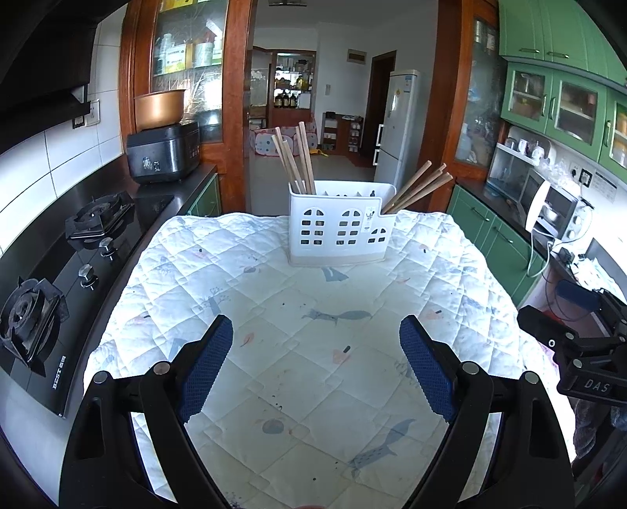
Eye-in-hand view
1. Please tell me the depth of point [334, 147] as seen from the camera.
approximately 4220 millimeters
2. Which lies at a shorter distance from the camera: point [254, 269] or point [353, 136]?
point [254, 269]
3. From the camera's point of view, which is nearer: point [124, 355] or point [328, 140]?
point [124, 355]
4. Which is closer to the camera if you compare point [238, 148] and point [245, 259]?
point [245, 259]
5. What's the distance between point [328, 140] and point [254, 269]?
approximately 4317 millimeters
